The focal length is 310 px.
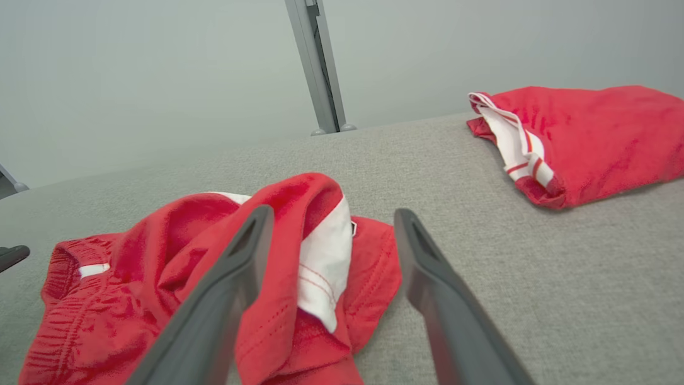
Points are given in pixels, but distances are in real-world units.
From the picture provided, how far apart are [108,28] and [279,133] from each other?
40.1cm

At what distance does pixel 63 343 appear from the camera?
0.157m

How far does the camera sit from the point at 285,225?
146 mm

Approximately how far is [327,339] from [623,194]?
238 mm

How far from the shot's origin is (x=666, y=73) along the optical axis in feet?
1.845

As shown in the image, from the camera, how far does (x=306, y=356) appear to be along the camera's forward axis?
12.5 centimetres

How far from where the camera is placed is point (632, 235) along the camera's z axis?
0.629ft

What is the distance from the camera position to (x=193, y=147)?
0.762m

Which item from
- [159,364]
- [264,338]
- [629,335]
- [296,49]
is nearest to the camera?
[159,364]

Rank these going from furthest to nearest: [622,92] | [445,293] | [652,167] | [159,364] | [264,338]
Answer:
1. [622,92]
2. [652,167]
3. [264,338]
4. [445,293]
5. [159,364]

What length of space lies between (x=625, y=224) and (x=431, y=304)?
0.671 feet

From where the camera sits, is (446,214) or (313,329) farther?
(446,214)

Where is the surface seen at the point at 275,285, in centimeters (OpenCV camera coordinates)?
(-2.8, 3.8, 12.6)

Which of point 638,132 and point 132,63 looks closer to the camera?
point 638,132

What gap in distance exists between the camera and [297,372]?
0.404 ft

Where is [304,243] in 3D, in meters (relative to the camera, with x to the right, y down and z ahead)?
(-0.018, 0.024, 0.146)

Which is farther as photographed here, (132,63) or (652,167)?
(132,63)

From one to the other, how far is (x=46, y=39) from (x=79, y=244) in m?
0.692

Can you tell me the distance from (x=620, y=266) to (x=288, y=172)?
11.01 inches

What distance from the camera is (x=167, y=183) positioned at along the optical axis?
377mm

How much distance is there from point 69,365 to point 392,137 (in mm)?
334

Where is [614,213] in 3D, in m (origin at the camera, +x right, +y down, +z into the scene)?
(0.187, 0.015, 0.207)

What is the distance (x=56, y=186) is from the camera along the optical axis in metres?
0.476
